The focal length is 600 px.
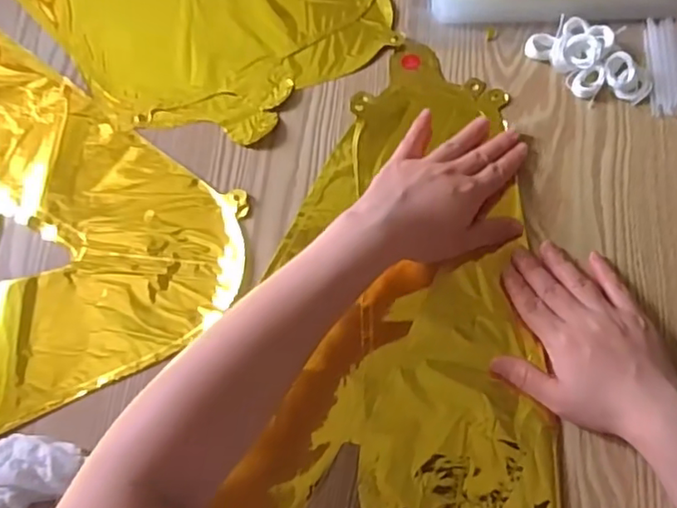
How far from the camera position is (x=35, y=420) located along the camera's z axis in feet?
1.480

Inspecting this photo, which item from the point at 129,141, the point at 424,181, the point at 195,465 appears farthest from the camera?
the point at 129,141

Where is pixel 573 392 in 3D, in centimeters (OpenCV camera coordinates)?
(15.3, 8.9, 36.5)

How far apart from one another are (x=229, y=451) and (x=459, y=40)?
0.377m

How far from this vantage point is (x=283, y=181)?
1.614 feet

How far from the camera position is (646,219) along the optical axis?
43.1cm

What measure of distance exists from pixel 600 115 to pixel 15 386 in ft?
1.607

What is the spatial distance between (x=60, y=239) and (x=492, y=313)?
0.338 m

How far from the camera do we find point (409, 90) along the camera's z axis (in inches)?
19.61

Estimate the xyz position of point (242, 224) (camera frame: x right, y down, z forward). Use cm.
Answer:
(-7.1, -2.2, 48.0)

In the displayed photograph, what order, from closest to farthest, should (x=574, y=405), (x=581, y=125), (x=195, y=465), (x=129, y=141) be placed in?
(x=195, y=465)
(x=574, y=405)
(x=581, y=125)
(x=129, y=141)

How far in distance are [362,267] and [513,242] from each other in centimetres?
13.0

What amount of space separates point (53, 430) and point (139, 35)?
1.087 ft

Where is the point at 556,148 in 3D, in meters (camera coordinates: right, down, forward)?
(0.174, -0.084, 0.463)

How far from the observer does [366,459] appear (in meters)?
0.400

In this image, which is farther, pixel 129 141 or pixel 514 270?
pixel 129 141

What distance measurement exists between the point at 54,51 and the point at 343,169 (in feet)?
0.907

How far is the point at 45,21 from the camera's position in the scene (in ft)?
1.921

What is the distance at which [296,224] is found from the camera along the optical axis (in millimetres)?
475

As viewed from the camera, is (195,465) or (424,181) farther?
(424,181)

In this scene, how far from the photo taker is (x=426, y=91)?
496mm

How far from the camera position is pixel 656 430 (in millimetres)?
336

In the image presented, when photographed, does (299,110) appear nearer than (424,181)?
No
